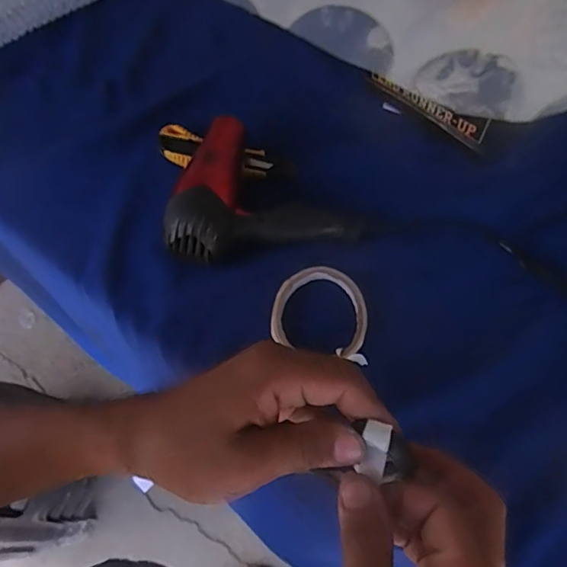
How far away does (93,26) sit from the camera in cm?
63.9

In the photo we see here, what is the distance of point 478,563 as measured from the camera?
0.217 m

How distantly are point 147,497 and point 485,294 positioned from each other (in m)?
1.127

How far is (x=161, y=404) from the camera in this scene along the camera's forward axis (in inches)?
10.32

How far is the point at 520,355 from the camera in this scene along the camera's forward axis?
42.5cm

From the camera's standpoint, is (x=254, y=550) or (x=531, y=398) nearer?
(x=531, y=398)

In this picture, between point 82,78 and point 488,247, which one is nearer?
point 488,247

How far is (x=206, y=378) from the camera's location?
259mm

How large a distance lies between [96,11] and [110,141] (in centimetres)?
21.9

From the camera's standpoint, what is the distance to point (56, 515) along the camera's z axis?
1.062 meters

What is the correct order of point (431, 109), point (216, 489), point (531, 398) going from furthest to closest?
point (431, 109), point (531, 398), point (216, 489)

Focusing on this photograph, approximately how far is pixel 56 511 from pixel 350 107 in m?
1.008

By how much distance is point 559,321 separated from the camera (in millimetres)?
433

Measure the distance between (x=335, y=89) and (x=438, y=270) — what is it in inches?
9.49

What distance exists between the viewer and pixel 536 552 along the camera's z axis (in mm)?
360

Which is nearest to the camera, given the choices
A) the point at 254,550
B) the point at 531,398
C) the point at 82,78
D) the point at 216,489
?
the point at 216,489

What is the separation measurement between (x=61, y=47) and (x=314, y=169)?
37.2 centimetres

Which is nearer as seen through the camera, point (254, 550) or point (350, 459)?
point (350, 459)

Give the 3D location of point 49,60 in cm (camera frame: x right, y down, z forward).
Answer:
(-28.8, -27.3, 61.5)

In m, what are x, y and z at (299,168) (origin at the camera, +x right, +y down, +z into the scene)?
(0.016, -0.119, 0.519)

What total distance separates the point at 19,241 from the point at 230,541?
0.959 m

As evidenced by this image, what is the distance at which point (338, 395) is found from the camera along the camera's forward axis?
9.75 inches

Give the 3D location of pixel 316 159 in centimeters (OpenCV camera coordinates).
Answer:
(3.4, -12.8, 52.0)
